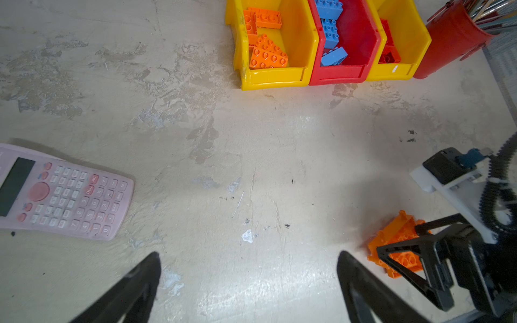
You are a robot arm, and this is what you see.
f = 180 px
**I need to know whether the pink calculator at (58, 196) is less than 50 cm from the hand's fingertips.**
Yes

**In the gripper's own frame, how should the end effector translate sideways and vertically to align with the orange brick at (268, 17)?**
Right: 4.4 cm, then up: 15.4 cm

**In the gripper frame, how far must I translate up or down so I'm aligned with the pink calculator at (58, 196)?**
Down: 5.0 cm

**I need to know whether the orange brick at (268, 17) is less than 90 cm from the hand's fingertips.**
Yes

